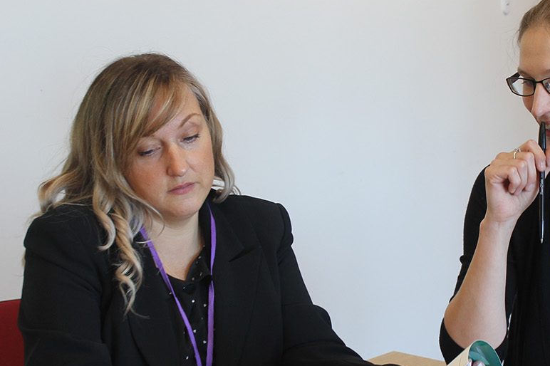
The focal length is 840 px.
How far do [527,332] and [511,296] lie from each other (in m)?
0.08

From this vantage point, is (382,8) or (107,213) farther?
(382,8)

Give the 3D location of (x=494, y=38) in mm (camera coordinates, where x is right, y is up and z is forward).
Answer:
(859, 569, 3252)

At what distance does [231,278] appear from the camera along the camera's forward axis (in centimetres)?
159

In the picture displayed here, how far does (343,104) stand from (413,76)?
323 millimetres

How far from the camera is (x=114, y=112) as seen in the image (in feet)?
5.12

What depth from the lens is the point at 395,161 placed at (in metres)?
3.07

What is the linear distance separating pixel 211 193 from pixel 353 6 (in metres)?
1.41

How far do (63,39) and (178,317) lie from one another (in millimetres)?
1162

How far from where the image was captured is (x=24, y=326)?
1.44 meters

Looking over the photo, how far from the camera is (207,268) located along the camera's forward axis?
5.17 ft

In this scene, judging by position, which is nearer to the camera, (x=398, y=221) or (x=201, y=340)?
(x=201, y=340)

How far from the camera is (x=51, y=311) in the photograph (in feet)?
4.67

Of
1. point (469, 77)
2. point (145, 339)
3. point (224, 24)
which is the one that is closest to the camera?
point (145, 339)

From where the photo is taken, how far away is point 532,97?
1554mm

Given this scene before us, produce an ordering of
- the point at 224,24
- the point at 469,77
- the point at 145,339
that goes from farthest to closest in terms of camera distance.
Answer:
the point at 469,77
the point at 224,24
the point at 145,339

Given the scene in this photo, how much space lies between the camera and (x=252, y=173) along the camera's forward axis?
9.10 ft

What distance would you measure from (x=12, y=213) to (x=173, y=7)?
765mm

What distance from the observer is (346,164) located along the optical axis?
2.96 metres

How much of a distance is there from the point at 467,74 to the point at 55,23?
5.11 feet

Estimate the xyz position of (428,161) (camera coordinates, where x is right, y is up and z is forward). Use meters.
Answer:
(0.58, 0.08, 3.15)

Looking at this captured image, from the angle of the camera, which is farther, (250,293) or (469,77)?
(469,77)

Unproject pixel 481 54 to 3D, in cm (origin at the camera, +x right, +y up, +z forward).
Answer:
(80, 50, 323)
